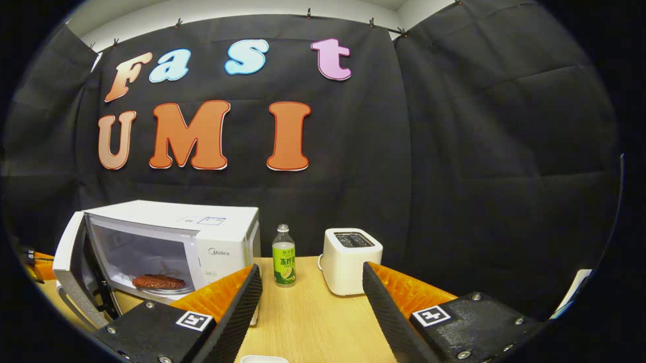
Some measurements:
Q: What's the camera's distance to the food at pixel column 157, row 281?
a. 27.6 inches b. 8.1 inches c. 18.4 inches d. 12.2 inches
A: d. 12.2 inches
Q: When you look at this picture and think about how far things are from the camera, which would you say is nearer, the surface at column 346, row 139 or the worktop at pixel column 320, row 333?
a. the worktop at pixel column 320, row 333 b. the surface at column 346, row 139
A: a. the worktop at pixel column 320, row 333
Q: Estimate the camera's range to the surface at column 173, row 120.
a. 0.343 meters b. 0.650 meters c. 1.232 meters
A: b. 0.650 meters
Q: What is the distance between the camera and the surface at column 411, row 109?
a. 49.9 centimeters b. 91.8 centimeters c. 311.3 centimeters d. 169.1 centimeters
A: b. 91.8 centimeters
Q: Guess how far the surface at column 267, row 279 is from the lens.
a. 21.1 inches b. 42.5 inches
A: a. 21.1 inches
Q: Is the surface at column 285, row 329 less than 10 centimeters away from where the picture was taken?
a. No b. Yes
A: a. No
